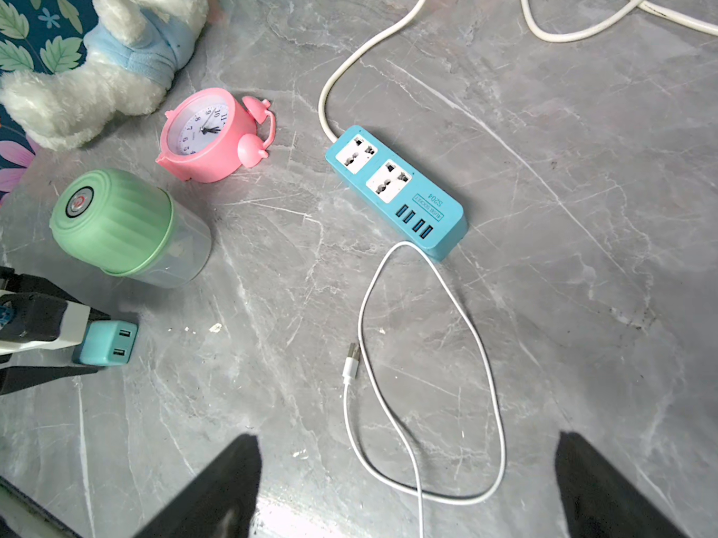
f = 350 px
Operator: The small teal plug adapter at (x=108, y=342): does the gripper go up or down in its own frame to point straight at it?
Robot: down
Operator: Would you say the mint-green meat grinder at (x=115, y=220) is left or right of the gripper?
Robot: left
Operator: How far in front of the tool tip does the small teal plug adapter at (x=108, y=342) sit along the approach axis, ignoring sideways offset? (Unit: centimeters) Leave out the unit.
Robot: 21.7
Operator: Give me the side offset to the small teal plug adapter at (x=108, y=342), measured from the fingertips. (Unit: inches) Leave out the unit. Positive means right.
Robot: -11.6
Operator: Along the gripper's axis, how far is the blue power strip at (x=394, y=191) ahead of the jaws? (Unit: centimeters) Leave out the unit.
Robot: 25.3
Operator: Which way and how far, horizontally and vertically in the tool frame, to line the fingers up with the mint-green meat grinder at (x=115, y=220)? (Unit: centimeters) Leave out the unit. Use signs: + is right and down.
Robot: -24.7, 2.7
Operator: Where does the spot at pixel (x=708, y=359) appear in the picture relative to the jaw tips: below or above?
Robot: above
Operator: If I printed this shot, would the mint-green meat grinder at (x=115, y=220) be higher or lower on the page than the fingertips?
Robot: higher
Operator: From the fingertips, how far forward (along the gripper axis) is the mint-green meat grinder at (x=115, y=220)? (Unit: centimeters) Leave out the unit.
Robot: 22.1
